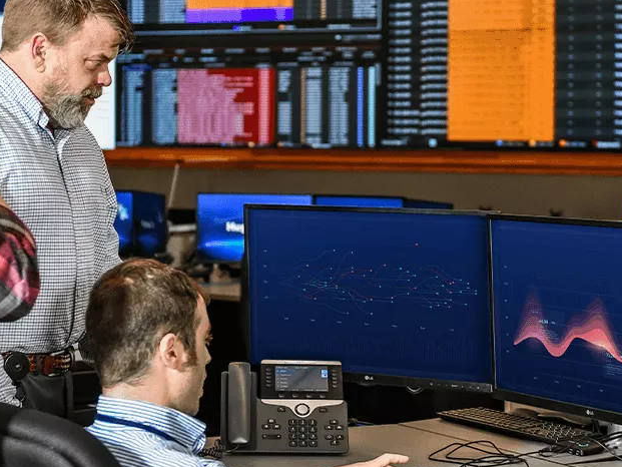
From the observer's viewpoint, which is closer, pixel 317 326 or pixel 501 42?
pixel 317 326

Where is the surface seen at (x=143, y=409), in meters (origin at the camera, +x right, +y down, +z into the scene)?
(-0.21, 0.22, 1.73)

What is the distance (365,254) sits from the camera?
251 cm

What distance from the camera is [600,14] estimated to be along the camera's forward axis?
18.0 feet

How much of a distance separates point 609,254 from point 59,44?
41.1 inches

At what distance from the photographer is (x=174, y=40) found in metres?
6.35

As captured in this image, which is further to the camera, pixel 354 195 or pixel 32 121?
pixel 354 195

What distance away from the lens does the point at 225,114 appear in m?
6.29

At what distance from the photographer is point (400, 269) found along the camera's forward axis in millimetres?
2489

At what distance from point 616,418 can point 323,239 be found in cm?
63

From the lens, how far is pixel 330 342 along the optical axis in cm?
256

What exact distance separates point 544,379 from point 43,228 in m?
0.90

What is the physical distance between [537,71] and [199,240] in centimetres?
151

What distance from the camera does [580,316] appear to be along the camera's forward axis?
2.24 metres

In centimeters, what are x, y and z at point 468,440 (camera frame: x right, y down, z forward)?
(28, 37, 253)

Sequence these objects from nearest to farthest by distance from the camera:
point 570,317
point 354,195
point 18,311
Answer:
point 18,311, point 570,317, point 354,195

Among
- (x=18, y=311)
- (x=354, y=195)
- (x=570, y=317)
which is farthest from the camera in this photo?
(x=354, y=195)

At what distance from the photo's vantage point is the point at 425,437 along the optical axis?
256 centimetres

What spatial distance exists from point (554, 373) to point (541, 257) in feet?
0.64

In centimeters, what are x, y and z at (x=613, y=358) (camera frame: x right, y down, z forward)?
(48, 20, 221)

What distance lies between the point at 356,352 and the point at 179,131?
155 inches

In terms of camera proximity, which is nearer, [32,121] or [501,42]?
[32,121]

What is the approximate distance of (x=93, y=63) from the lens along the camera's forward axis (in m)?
2.55
